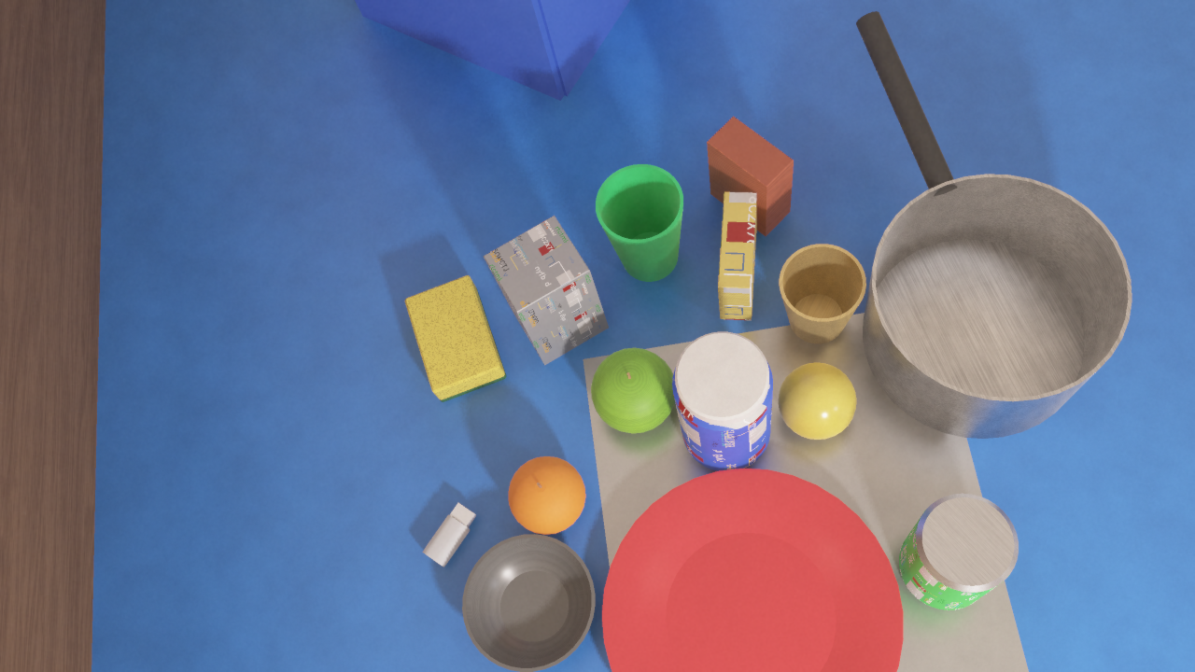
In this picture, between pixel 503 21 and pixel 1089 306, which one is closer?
pixel 1089 306

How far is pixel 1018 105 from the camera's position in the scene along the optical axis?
3.450 ft

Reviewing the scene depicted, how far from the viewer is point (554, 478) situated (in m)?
0.914

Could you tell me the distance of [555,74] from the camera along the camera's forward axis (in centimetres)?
108.4

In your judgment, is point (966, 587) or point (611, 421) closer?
point (966, 587)

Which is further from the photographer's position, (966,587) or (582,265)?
(582,265)

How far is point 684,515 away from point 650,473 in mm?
54

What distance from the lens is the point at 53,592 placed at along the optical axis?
0.936 metres

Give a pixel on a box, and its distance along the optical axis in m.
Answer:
(751, 172), 0.952 m

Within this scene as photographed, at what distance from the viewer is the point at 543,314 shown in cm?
92.6

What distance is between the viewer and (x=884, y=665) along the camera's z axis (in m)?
0.863

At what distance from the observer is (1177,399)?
3.046ft

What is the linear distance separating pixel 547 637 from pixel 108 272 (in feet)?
1.973

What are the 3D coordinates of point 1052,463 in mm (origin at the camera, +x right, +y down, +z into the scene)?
(390, 109, 923)

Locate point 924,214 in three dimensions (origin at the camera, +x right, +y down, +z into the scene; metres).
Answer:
(0.285, -0.106, 0.939)

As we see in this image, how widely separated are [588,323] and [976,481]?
0.366 metres

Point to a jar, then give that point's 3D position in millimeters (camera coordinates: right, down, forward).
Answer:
[724, 400], at (96, 49, 821)

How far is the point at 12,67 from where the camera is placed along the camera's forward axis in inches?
40.76

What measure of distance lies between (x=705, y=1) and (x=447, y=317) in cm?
44.4
